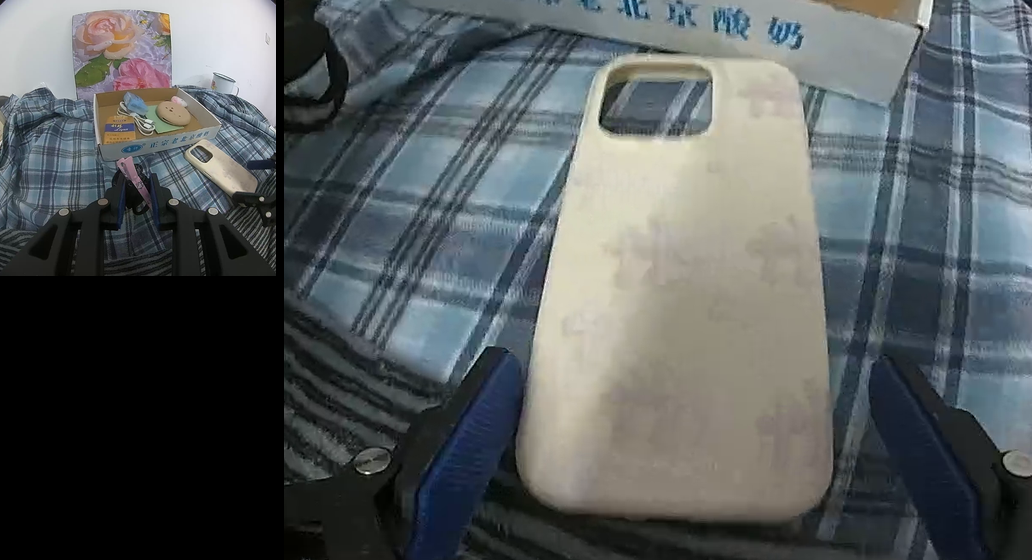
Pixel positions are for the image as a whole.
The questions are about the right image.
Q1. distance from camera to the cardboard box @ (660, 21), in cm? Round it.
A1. 18 cm

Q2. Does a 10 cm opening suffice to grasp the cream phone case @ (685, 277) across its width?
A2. yes

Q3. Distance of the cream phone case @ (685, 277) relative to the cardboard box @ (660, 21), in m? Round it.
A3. 0.10 m

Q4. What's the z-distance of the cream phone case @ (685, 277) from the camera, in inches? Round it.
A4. 5 in

